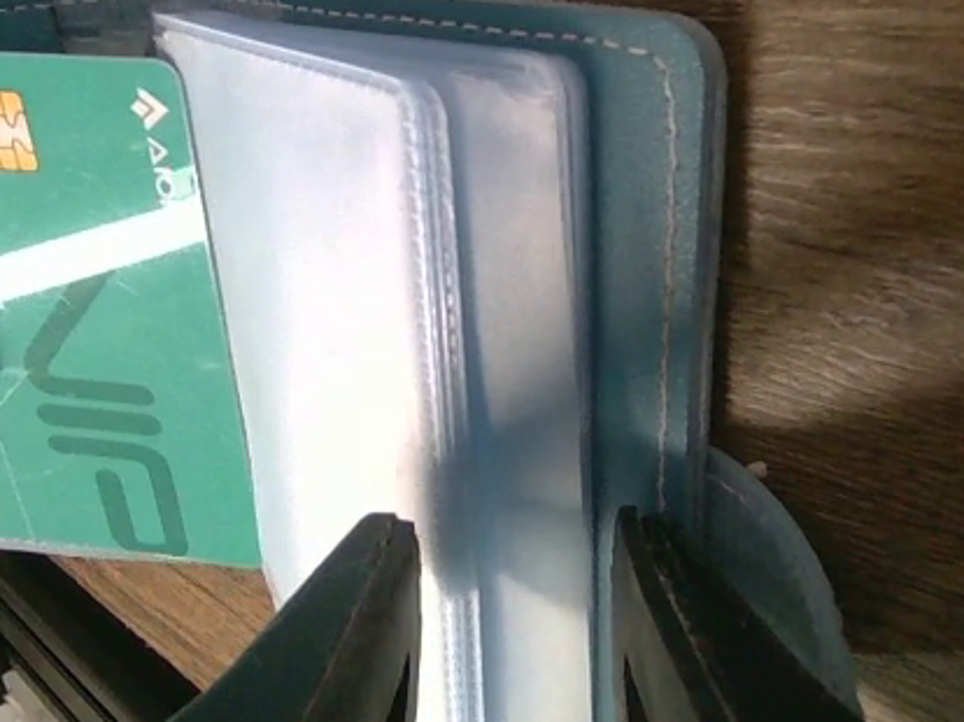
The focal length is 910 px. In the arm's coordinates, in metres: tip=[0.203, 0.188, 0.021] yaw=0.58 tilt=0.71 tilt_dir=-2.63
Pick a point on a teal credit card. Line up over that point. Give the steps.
Teal credit card: pixel (19, 192)
Where the gripper would land: (518, 567)
Gap right in the image ≈ -0.076 m
Gap up in the image ≈ 0.028 m
Image right, in the arm's axes = (cos(yaw), sin(yaw)) = (cos(0.58), sin(0.58)) = (0.836, 0.548)
Image up, in the arm's axes = (-sin(yaw), cos(yaw)) = (-0.548, 0.836)
Move = gap right × image right + gap up × image up = -0.076 × (0.836, 0.548) + 0.028 × (-0.548, 0.836) = (-0.079, -0.018) m
New position = tip + move = (0.203, 0.188) + (-0.079, -0.018) = (0.124, 0.170) m
Length of the move = √((-0.079)² + (-0.018)²) = 0.081 m
Lined up before the move (within 0.02 m)? 0.081 ≥ 0.02, so no
